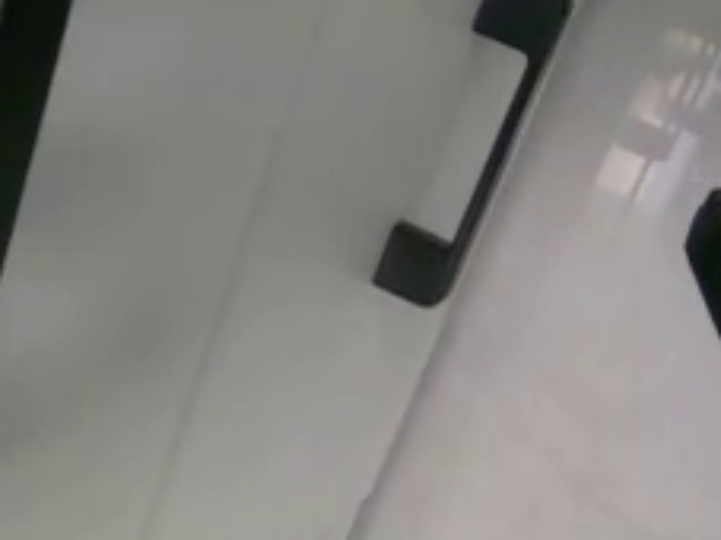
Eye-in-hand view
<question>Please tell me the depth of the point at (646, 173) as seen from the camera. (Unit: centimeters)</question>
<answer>around 47 cm</answer>
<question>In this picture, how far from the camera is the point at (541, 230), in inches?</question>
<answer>around 19 in</answer>
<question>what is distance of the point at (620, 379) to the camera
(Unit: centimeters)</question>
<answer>around 49 cm</answer>
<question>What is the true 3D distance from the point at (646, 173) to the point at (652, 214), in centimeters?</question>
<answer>around 2 cm</answer>
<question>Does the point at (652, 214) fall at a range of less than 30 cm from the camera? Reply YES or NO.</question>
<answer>NO</answer>
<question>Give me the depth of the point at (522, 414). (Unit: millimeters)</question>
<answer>around 508 mm</answer>
